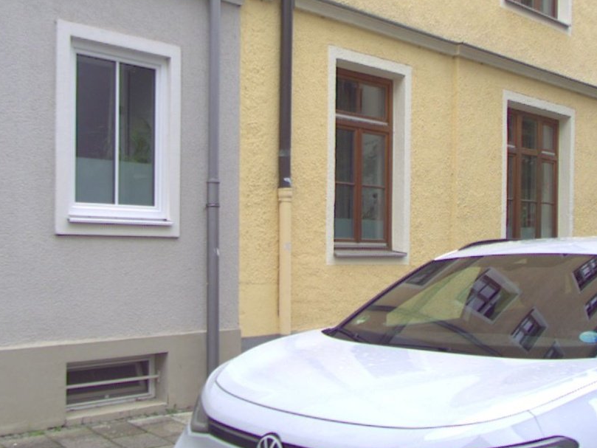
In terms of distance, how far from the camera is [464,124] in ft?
30.4

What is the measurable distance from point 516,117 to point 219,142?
553 centimetres

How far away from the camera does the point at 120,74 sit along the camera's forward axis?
19.2 ft

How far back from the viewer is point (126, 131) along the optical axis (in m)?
6.76

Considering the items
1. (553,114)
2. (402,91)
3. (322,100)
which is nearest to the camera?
(322,100)

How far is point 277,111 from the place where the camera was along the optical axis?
719cm

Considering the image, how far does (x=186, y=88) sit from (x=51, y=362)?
2536 mm

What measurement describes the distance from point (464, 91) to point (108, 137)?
497 cm

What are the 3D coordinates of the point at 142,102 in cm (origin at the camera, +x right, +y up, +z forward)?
(-144, 107, 665)

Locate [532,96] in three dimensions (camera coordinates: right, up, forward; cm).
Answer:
(319, 168, 1039)

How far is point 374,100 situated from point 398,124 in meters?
0.47

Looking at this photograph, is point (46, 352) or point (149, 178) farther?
point (149, 178)

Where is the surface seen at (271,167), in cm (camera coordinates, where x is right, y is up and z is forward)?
(-26, 53, 715)

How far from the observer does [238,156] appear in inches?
269

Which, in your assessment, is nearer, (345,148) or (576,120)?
(345,148)

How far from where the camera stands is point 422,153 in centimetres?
878

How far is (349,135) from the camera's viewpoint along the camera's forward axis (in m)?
8.74

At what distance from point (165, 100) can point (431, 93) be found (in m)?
3.78

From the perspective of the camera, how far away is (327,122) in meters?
7.62

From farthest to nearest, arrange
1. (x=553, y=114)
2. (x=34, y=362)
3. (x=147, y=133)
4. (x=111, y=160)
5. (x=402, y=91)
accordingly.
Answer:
(x=553, y=114) → (x=402, y=91) → (x=147, y=133) → (x=111, y=160) → (x=34, y=362)

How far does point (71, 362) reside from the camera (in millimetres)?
5758

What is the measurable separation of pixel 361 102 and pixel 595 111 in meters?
5.09

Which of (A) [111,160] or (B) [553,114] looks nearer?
(A) [111,160]
